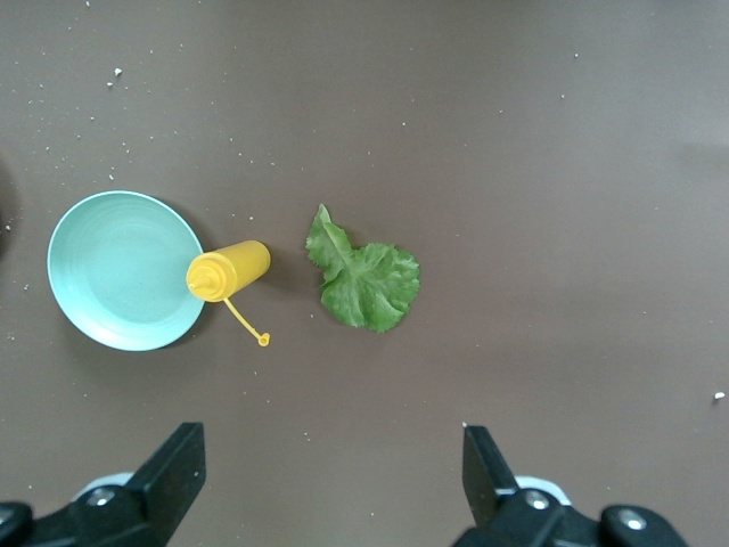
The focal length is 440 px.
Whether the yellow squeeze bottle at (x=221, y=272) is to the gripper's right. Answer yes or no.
no
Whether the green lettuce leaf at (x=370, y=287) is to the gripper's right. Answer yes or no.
yes
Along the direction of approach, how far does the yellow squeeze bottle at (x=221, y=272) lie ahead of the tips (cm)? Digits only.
24.7
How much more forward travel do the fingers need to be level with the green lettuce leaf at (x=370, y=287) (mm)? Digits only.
384
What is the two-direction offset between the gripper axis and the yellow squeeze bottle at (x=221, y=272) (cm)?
left: 12.1, up: 3.4
